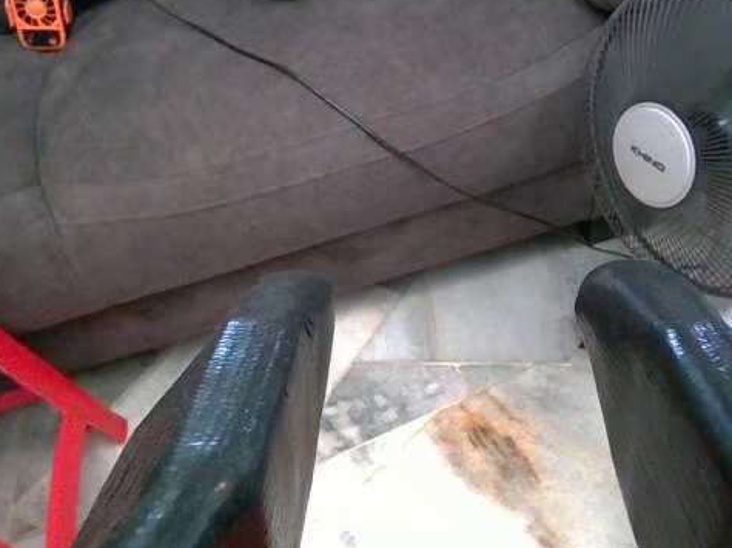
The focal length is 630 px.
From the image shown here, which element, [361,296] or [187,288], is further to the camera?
[361,296]

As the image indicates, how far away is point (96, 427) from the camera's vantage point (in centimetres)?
88.1

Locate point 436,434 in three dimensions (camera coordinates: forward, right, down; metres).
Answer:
(0.863, 0.098, 0.222)

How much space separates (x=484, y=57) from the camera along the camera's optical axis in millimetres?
722

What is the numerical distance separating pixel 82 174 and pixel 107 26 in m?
0.261

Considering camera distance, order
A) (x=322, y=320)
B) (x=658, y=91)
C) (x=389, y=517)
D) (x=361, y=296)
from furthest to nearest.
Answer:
1. (x=361, y=296)
2. (x=389, y=517)
3. (x=658, y=91)
4. (x=322, y=320)

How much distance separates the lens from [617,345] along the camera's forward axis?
0.282ft

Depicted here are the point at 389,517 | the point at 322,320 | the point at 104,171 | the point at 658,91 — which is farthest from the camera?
the point at 389,517

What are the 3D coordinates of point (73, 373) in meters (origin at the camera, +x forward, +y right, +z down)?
(1.008, -0.453, 0.154)

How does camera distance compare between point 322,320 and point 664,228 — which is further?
point 664,228

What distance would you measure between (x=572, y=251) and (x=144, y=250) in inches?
26.49

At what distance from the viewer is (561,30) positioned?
2.389 ft

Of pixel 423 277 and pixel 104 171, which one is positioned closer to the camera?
pixel 104 171

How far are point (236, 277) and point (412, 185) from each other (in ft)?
0.887

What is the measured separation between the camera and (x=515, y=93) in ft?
2.385

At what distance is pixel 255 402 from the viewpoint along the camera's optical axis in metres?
0.065

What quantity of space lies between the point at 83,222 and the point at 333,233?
0.939 ft

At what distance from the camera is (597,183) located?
69.7 centimetres

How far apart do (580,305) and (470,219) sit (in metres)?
0.785

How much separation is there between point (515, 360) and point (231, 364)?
0.889 meters

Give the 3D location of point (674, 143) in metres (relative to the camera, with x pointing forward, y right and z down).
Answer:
(0.544, 0.279, -0.118)

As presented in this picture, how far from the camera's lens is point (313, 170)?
73.3 cm

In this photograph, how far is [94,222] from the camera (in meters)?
0.724
